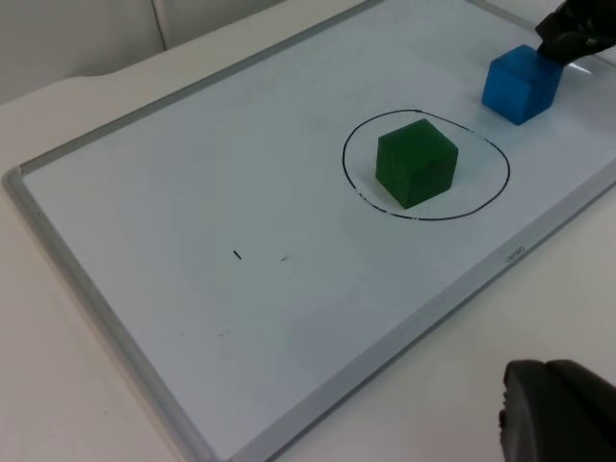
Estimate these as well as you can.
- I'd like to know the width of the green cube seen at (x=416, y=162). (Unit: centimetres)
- 7.4 cm
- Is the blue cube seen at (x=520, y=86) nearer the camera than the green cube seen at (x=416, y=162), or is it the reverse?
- the green cube
